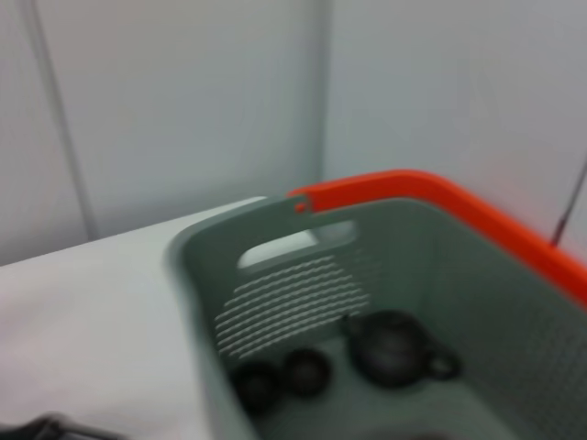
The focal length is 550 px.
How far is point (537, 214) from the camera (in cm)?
44.2
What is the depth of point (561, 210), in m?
0.422
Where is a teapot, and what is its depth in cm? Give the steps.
Position in the image: (392, 350)
Edges: (350, 354), (440, 342)
Apparent size = √((440 − 350)² + (354 − 342)²) = 91 px
Physical size ≈ 9.1 cm
Depth = focal length × physical size / apparent size = 550 × 9.1 / 91 = 55.0 cm
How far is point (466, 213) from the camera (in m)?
0.464
